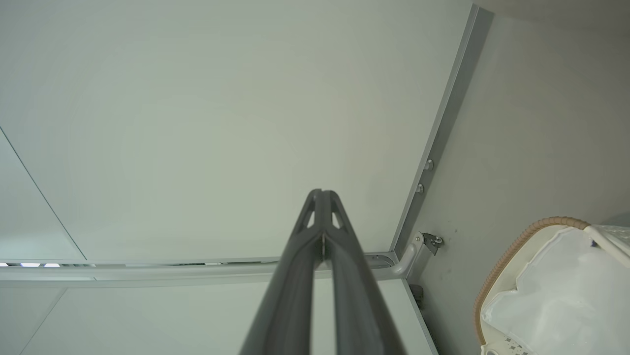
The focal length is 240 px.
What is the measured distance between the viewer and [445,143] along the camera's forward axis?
74.6 cm

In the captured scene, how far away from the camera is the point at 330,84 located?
1.957 feet

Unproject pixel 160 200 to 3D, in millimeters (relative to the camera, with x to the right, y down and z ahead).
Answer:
(-464, 72, 718)

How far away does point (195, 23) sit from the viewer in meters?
0.503

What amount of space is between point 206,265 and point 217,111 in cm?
54.5

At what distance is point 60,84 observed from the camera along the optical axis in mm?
516

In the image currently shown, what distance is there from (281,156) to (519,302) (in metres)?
0.597

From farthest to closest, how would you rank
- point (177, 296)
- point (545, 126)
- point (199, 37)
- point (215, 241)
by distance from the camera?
point (215, 241) → point (177, 296) → point (199, 37) → point (545, 126)

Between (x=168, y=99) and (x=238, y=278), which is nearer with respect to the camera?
(x=168, y=99)

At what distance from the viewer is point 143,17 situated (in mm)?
483

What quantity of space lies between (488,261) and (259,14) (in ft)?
2.540

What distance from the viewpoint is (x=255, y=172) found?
71.2 cm

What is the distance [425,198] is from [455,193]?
15.3cm

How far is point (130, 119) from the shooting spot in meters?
0.581

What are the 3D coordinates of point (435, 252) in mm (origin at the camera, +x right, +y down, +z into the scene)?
(359, 227, 716)

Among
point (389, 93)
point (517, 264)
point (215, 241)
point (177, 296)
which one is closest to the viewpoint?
point (517, 264)

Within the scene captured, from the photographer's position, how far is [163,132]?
612 millimetres

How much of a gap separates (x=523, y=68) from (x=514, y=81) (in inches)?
1.17

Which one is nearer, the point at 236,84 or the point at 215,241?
the point at 236,84

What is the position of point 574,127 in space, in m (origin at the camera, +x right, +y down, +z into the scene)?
(0.444, -0.084, 0.393)

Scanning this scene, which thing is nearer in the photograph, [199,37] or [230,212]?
[199,37]

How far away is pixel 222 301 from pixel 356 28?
82.2 cm

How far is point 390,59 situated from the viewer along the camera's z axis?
0.576 meters
